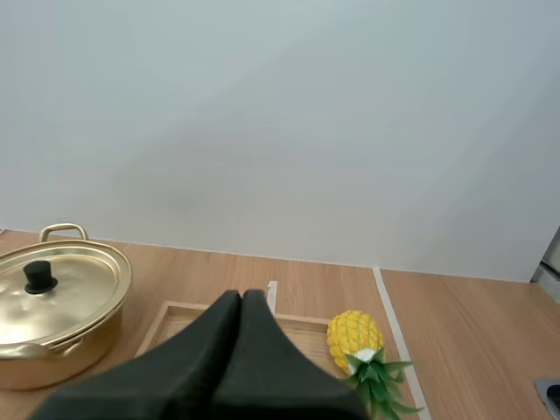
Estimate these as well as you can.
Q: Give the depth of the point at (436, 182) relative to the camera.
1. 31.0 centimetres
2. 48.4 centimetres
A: 2
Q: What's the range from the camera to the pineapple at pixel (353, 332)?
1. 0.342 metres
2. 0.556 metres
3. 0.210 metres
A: 1
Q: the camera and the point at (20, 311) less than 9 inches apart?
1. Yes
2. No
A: 2
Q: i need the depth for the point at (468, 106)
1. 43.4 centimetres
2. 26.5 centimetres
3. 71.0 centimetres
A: 1
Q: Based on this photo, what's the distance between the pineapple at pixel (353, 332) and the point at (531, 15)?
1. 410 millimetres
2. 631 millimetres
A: 1
